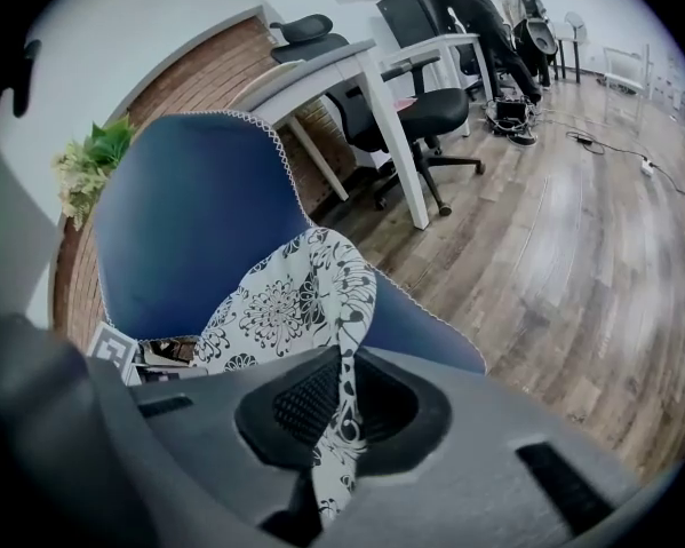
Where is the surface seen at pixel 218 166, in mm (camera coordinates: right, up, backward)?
(-185, 156, -198)

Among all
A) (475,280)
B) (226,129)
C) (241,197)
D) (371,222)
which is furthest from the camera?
(371,222)

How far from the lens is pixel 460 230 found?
0.70m

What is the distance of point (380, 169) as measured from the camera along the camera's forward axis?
117.2cm

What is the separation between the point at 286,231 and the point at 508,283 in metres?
0.77

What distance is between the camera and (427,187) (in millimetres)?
917

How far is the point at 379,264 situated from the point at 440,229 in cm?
35.6

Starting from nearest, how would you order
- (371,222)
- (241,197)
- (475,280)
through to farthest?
1. (241,197)
2. (475,280)
3. (371,222)

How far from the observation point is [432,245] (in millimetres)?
744

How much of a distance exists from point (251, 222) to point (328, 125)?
124.1 cm

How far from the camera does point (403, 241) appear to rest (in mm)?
843

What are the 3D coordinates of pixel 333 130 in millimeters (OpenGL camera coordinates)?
(-74, 1058, -1048)

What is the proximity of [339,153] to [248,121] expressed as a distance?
1.22 meters

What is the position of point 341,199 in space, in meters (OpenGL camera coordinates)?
(-0.011, 0.610, -1.341)

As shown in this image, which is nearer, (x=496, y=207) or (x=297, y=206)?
(x=297, y=206)

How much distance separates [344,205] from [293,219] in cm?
106.1

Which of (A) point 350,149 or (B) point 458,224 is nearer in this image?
(B) point 458,224

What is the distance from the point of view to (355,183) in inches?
52.74

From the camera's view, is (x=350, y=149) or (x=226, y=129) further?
(x=350, y=149)

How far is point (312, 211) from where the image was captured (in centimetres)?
131.9

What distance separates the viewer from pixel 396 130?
460mm

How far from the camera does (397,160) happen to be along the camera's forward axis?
562 mm

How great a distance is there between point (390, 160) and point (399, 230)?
2.192 ft
